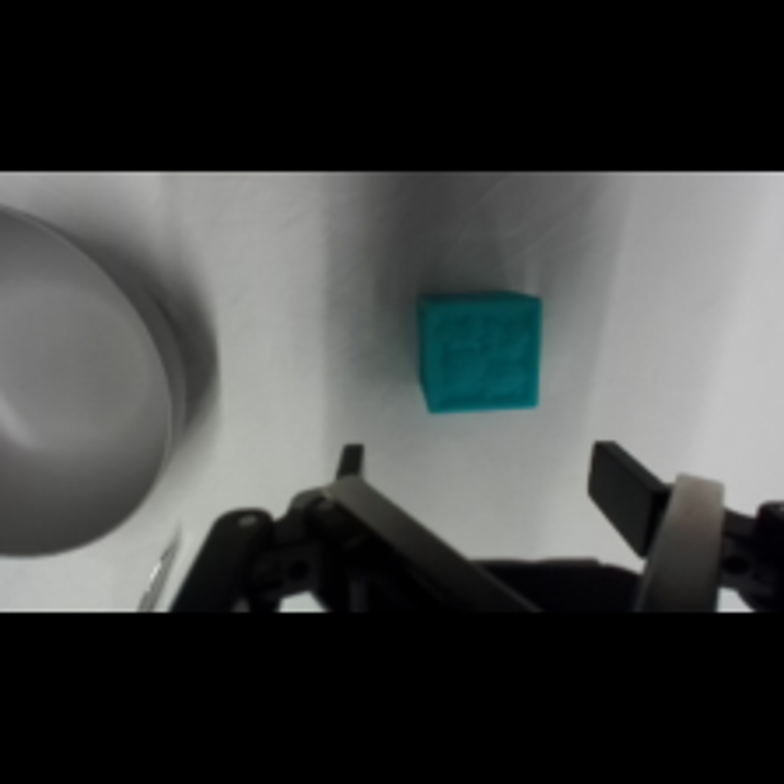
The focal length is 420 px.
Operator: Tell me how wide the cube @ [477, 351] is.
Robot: Approximately 5.7 cm.
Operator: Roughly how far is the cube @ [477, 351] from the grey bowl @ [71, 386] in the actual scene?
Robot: Approximately 23.8 cm.
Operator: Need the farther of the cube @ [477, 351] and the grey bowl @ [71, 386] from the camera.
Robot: The grey bowl.
